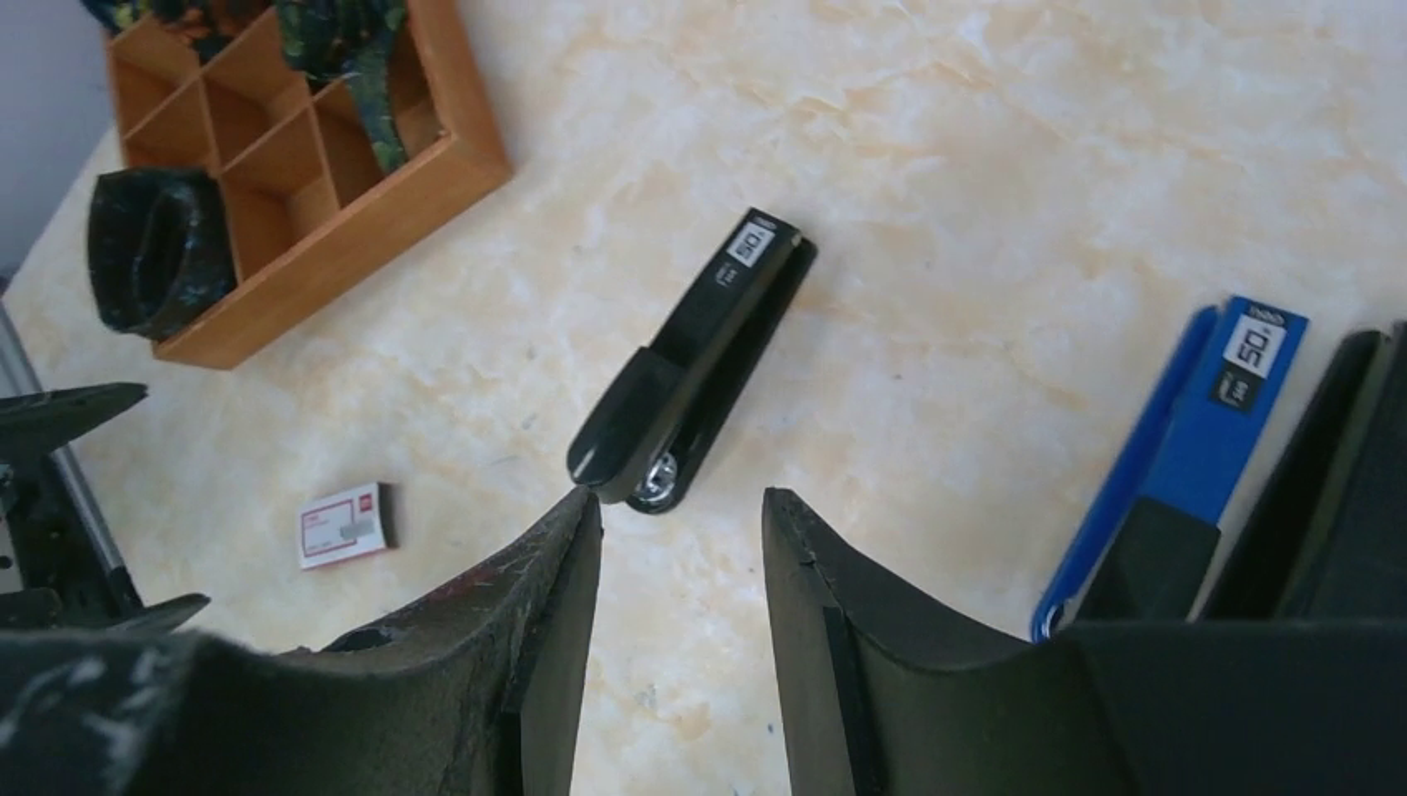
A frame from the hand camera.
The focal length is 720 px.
Q1. Let me know the depth of the white-and-red box seen at (344, 521). Answer in millimeters. Number only.
A1. 418

Q2. Not the pixel distance, the real one: how far is the black stapler seen at (642, 443) from the white-and-red box seen at (344, 521) in millimeters? Number only.
A2. 231

Q3. How long would the black stapler seen at (642, 443) be if I held it up to a ruler in millimeters? Number only.
A3. 143

